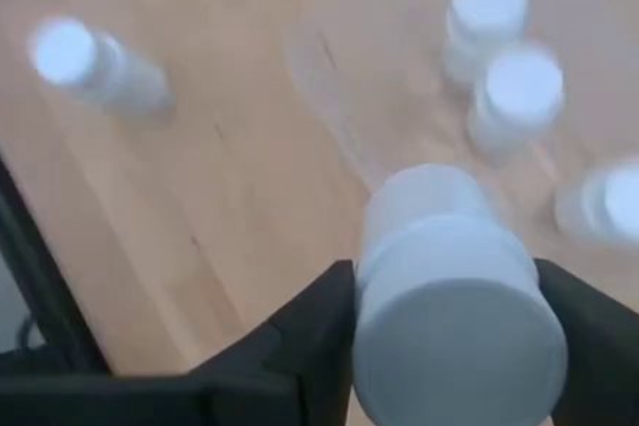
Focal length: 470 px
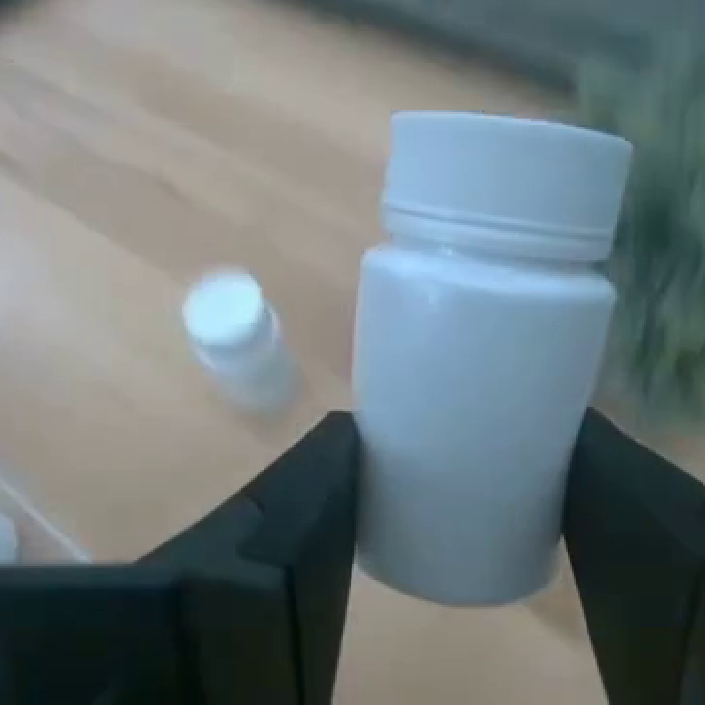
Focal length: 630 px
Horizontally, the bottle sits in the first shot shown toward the left.
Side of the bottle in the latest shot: right.
